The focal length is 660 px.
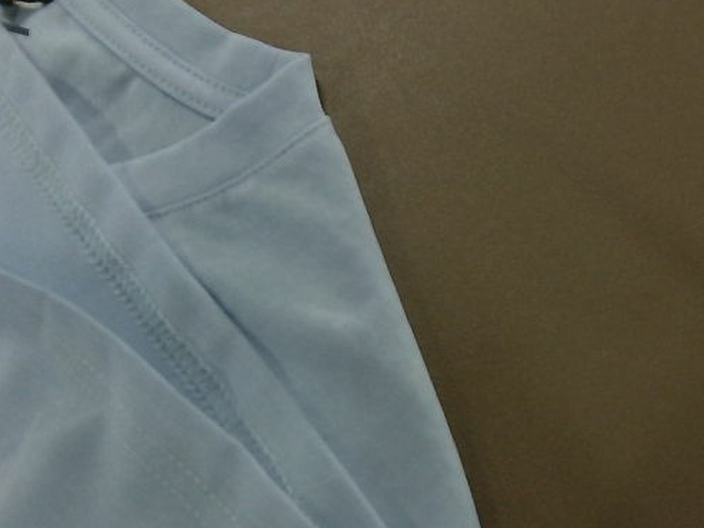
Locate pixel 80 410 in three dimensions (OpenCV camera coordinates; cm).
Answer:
(-6.9, 3.7, 17.1)

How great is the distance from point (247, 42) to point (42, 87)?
0.201ft

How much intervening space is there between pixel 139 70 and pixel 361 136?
0.224 ft

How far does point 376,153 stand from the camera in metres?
0.175

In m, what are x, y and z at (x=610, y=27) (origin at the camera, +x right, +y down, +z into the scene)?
(0.068, -0.063, 0.171)

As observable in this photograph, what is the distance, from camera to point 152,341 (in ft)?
0.561

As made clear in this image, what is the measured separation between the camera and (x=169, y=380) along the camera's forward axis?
16.8 cm

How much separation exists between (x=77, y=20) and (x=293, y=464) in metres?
0.142

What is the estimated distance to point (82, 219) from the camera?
0.181m

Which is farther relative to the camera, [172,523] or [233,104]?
[233,104]

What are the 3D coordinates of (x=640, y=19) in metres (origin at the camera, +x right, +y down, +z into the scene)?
(0.076, -0.065, 0.170)

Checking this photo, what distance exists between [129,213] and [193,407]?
5.5 cm

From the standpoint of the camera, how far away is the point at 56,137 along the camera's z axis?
0.188 meters

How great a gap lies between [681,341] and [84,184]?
6.25 inches

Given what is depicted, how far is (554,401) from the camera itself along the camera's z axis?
0.154 m

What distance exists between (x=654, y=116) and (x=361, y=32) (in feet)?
0.266

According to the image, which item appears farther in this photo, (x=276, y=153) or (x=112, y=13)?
(x=112, y=13)

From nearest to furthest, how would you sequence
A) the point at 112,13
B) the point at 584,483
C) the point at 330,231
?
1. the point at 584,483
2. the point at 330,231
3. the point at 112,13

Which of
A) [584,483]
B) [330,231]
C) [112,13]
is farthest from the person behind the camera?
[112,13]

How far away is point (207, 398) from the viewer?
0.543 ft

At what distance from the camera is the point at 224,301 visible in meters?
0.170

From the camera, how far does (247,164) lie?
0.177 meters

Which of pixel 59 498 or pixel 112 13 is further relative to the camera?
pixel 112 13
